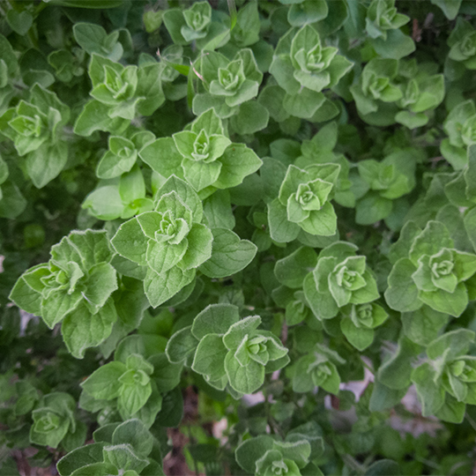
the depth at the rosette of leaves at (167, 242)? 16.9 cm
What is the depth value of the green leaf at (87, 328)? 18.0 cm
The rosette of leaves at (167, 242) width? 3.7 cm
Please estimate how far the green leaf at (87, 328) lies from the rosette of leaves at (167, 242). 3.9 cm
